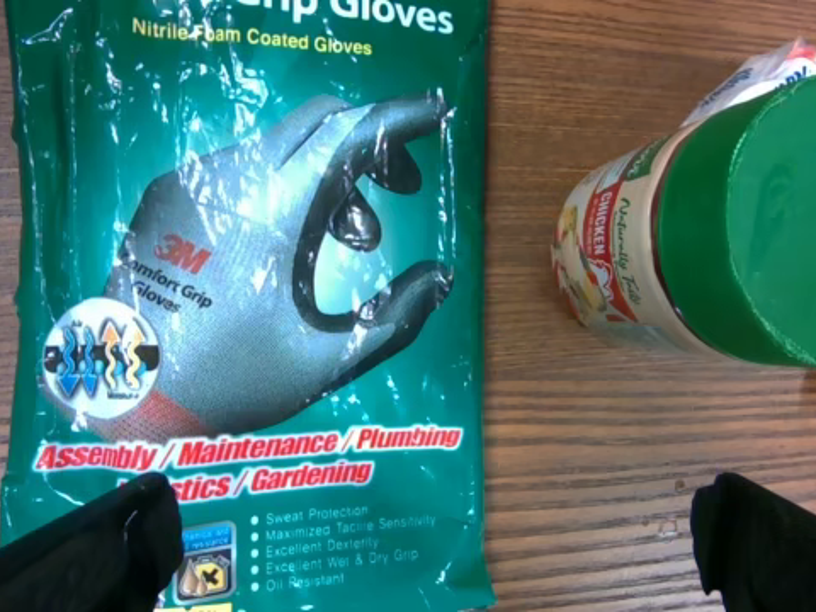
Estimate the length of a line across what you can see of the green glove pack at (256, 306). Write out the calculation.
True span ≈ 12.8 cm
Endpoints: (19, 306), (480, 306)
Apparent span = 480 - 19 = 461 px
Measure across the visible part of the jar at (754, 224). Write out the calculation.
True span ≈ 5.9 cm
Endpoints: (718, 114), (802, 365)
Apparent span = √((802 - 718)² + (365 - 114)²) = 265 px
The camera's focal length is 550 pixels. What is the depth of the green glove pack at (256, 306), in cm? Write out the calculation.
Distance from the camera = focal length × true span / apparent span = 550 × 12.8 / 461 = 15.3 cm
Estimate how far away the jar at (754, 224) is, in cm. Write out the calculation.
Distance from the camera = focal length × true span / apparent span = 550 × 5.9 / 265 = 12.2 cm
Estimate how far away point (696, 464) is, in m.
0.21
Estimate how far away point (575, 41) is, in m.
0.20
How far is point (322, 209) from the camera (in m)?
0.16
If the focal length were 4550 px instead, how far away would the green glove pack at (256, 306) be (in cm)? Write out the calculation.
Distance from the camera = focal length × true span / apparent span = 4550 × 12.8 / 461 = 126.3 cm
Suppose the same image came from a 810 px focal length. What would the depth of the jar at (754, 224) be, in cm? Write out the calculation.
Distance from the camera = focal length × true span / apparent span = 810 × 5.9 / 265 = 18.0 cm
